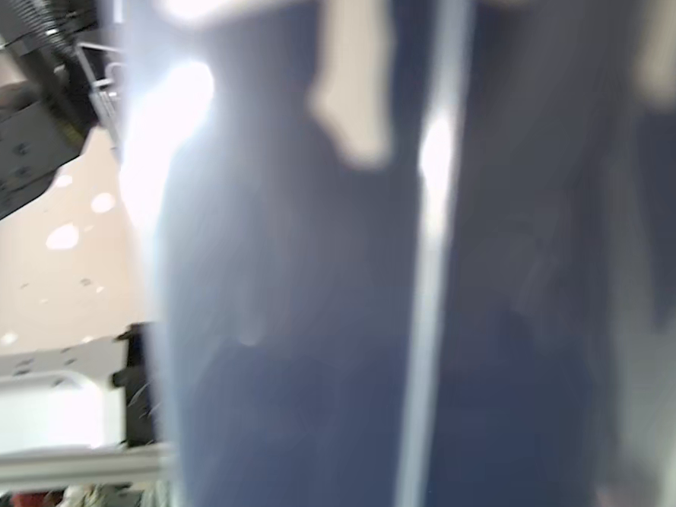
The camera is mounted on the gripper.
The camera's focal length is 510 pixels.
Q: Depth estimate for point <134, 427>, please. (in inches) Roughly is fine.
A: approx. 17 in
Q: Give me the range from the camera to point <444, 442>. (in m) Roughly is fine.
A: approx. 0.07 m
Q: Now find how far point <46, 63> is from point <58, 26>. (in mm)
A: approx. 30 mm
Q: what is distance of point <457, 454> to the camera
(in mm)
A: approx. 67 mm
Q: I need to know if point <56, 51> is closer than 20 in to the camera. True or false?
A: true
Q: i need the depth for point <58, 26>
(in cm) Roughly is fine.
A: approx. 29 cm
